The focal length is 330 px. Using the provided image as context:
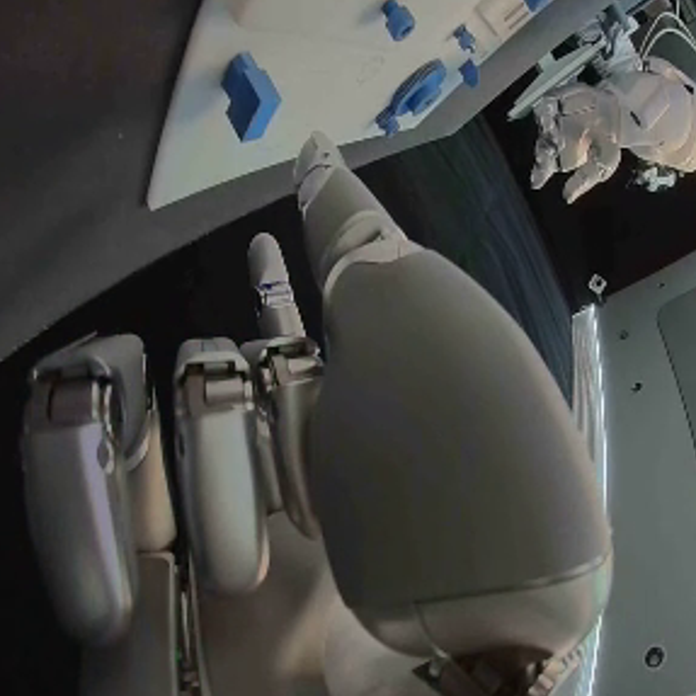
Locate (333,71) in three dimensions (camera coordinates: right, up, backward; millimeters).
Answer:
(-9, 135, -171)

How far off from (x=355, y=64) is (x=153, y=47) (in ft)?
0.434

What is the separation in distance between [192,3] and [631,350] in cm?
266.5

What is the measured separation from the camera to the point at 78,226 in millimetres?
134

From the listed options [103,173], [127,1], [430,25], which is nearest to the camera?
[127,1]

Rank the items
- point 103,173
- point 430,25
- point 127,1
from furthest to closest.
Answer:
point 430,25 > point 103,173 > point 127,1

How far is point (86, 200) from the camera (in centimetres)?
12.2

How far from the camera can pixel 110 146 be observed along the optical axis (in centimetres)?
10.9

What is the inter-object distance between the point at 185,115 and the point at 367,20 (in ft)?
0.311

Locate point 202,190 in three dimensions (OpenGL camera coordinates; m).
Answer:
(-0.102, 0.086, -0.204)

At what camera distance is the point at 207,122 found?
13.9 cm

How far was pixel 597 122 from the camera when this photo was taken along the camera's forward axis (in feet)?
0.984

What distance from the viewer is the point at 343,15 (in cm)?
11.2

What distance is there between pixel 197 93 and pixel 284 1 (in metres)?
0.054

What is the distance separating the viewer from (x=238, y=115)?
0.119 m

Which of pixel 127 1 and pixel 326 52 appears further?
pixel 326 52

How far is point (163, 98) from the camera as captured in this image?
0.110 meters

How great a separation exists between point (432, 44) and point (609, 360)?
99.09 inches

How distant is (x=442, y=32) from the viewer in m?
0.197

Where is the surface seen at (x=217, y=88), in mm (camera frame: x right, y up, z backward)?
(-60, 93, -122)

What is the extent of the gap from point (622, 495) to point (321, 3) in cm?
195.0
